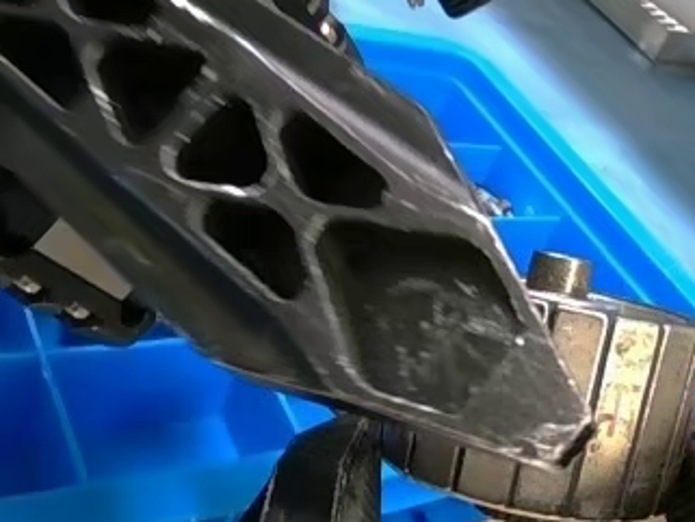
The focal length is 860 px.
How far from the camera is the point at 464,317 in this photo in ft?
0.236

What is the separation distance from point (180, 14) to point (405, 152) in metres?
0.022

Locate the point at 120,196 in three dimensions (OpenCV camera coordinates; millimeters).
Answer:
(-19, -5, 74)

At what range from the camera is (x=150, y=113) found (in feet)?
0.255

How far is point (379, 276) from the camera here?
0.072 meters

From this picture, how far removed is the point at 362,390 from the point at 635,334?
27mm

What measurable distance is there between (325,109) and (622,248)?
303mm

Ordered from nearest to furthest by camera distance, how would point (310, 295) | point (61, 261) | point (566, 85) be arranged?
point (310, 295) → point (61, 261) → point (566, 85)

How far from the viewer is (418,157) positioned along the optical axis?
72mm

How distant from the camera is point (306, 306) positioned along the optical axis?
0.230ft

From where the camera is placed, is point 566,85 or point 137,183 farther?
point 566,85

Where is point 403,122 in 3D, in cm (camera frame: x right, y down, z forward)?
(0.5, -1.1, 7.3)

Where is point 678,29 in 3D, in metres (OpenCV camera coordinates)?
(0.280, -0.195, 0.720)

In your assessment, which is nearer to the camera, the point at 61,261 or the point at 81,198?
the point at 81,198

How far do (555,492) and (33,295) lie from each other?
0.239 ft

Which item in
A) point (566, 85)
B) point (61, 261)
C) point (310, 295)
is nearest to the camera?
point (310, 295)

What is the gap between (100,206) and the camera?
0.253 ft

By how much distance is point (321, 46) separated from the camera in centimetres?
7.5

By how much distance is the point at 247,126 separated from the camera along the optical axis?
0.250 ft

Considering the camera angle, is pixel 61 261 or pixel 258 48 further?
pixel 61 261

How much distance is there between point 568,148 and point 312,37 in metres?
0.331

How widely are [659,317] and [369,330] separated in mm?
30

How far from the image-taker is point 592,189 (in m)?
0.366
